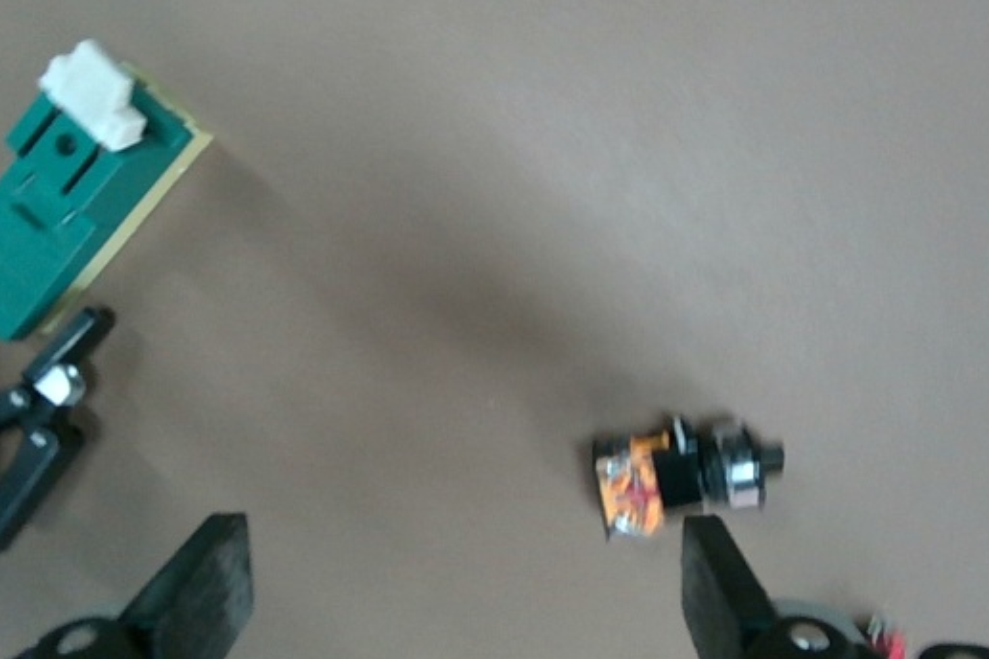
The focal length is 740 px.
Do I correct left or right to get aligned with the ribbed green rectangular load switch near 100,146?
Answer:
left
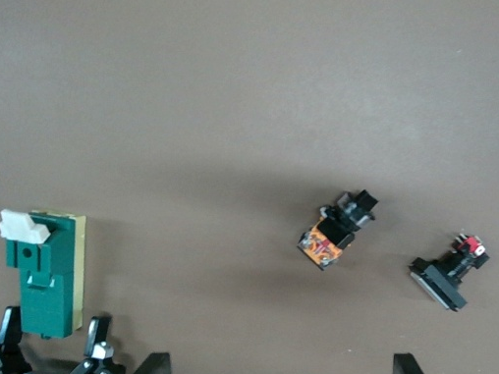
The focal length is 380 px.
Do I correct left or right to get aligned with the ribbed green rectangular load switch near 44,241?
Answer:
left
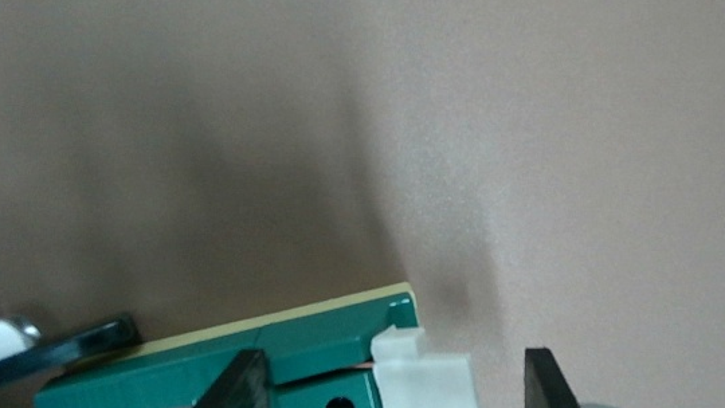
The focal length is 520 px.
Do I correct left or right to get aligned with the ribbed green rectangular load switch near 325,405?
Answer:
left
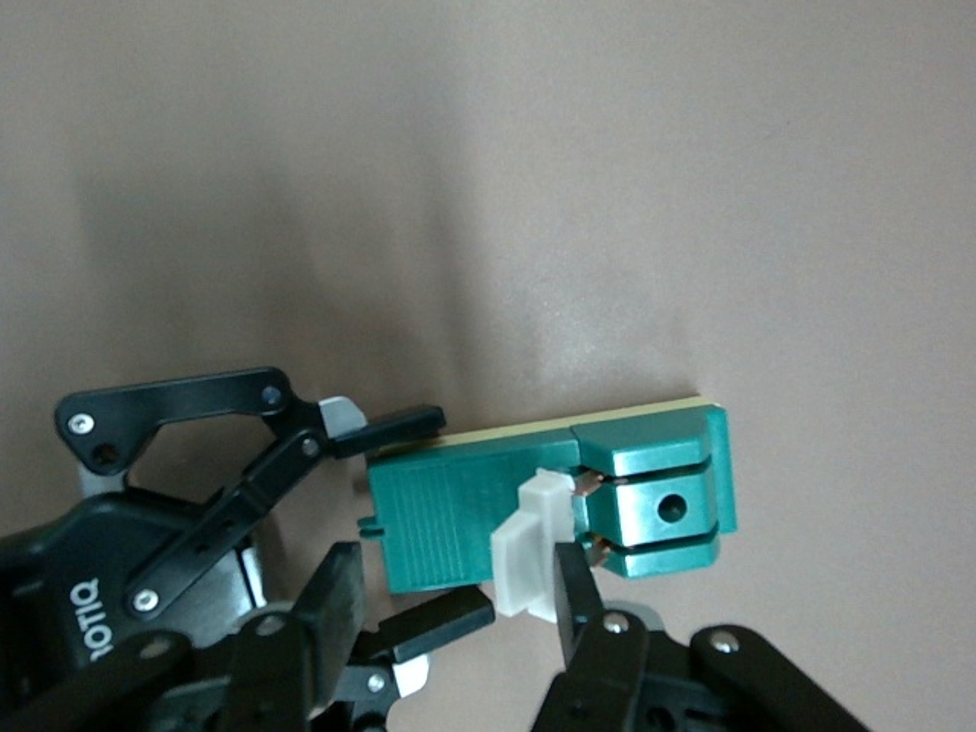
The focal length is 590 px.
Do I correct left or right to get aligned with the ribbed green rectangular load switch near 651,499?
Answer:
right
